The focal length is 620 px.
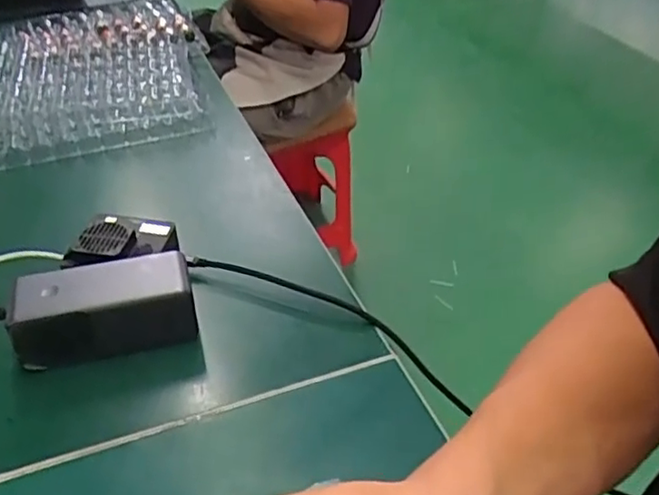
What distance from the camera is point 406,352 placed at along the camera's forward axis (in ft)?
1.62

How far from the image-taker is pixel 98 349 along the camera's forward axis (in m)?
0.45

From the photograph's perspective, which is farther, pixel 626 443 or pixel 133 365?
pixel 133 365

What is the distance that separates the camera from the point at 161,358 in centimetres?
46.9

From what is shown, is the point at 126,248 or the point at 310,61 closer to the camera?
the point at 126,248

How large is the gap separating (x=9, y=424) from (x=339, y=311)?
25.2cm

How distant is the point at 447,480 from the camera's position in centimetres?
22.2

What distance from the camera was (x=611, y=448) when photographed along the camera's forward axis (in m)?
0.29

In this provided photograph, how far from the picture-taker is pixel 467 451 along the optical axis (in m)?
0.24

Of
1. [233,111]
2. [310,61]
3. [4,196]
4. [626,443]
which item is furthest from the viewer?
[310,61]

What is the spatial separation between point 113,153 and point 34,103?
0.384 ft

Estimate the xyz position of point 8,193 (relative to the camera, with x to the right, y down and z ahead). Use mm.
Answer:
(-334, -56, 637)

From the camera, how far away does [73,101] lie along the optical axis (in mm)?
705

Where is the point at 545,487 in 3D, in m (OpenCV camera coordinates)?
(0.083, 0.093, 0.243)

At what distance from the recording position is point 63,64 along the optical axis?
2.525 ft

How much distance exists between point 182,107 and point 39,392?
0.40m

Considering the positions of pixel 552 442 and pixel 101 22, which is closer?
pixel 552 442

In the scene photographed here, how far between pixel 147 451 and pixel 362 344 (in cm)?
18.0

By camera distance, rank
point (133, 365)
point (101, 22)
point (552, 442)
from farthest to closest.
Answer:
1. point (101, 22)
2. point (133, 365)
3. point (552, 442)

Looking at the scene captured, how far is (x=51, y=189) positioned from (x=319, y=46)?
0.71 meters

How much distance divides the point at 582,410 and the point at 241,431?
22.2 cm

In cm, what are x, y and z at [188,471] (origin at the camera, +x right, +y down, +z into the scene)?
(-9.2, 14.6, 39.9)

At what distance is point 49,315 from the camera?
420 millimetres
